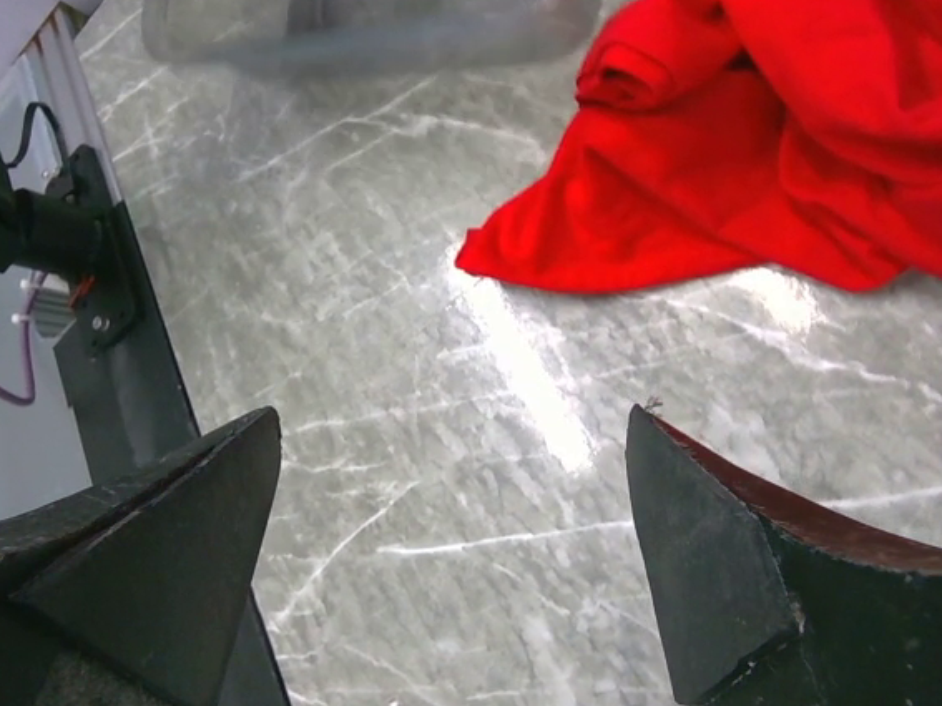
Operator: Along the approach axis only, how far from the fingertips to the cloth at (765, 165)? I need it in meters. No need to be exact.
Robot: 0.17
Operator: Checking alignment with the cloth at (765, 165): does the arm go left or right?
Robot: right
